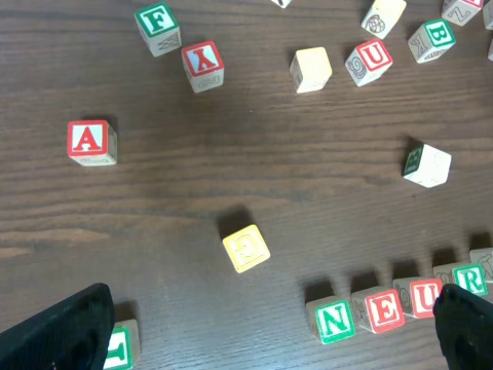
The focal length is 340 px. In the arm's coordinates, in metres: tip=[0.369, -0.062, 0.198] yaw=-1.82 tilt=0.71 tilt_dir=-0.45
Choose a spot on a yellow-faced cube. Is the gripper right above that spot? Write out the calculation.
Yellow-faced cube: pixel (247, 250)
Going straight down, the gripper lands at: (227, 278)
Gap right in the image ~ 0.013 m
Gap up in the image ~ 0.024 m
Image right, in the arm's axes = (cos(yaw), sin(yaw)) = (cos(-1.82), sin(-1.82)) = (-0.247, -0.969)
Image up, in the arm's axes = (-sin(yaw), cos(yaw)) = (0.969, -0.247)
Move = gap right * image right + gap up * image up = 0.013 * (-0.247, -0.969) + 0.024 * (0.969, -0.247) = (0.020, -0.019) m
New position = tip + move = (0.369, -0.062) + (0.020, -0.019) = (0.389, -0.081) m
Distance to move = sqrt(0.020**2 + (-0.019)**2) = 0.028 m
Lined up (within 0.02 m)? 0.028 >= 0.02, so no
